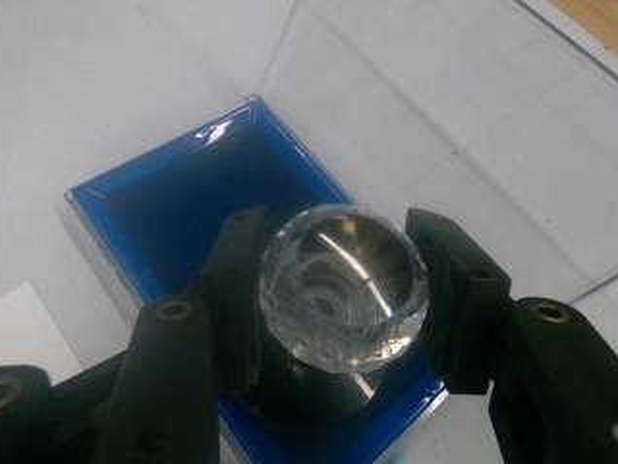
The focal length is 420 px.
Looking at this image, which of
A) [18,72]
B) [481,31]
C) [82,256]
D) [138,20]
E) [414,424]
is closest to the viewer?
[414,424]

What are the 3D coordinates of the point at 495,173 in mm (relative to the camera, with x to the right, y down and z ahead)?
(90, -29, 205)

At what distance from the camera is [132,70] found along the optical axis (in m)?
0.196

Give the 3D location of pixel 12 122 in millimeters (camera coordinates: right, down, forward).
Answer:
(-125, -46, 173)

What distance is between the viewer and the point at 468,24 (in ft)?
0.833

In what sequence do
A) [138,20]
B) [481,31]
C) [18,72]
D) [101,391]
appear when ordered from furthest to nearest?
[481,31] > [138,20] > [18,72] > [101,391]

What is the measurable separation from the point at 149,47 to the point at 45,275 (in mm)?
121

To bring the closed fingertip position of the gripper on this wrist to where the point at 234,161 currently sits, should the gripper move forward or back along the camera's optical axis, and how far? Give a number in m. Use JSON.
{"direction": "forward", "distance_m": 0.053}

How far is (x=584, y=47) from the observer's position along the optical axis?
262mm

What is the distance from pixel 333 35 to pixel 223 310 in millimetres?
196

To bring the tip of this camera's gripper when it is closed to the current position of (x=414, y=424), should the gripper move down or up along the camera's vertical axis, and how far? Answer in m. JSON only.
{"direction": "down", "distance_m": 0.055}

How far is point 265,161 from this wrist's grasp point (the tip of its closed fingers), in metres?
0.070

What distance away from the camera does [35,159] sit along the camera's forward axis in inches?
6.59

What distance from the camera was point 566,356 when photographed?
2.41 inches

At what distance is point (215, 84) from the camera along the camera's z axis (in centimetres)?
20.0

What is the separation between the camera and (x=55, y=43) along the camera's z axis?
19.5 centimetres

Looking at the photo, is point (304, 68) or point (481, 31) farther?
point (481, 31)

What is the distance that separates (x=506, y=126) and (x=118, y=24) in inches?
8.07

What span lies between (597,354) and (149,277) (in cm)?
12.4

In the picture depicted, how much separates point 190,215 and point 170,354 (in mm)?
96

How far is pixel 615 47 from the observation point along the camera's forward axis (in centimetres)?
29.6

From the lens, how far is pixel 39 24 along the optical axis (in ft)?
0.651

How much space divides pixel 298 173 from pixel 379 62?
9.9cm

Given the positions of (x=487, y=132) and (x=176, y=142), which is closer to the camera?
(x=176, y=142)

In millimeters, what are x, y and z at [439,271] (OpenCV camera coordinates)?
(26, 8, 86)

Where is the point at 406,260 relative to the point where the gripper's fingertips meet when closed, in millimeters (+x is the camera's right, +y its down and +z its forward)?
(14, -1, -23)
